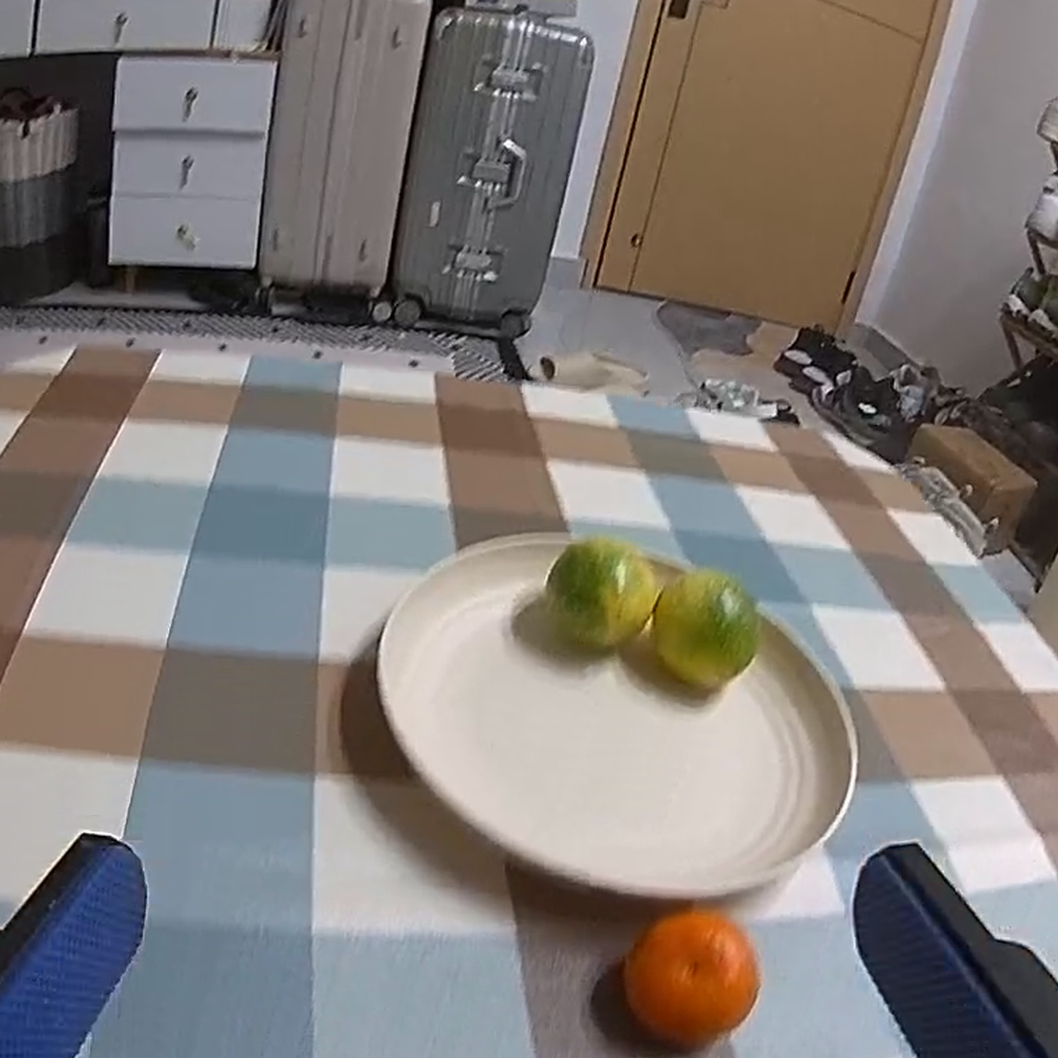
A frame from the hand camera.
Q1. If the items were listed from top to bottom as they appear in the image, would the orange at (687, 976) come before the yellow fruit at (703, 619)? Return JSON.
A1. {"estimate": "no"}

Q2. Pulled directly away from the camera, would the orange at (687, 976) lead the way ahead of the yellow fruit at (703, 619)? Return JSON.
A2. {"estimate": "no"}

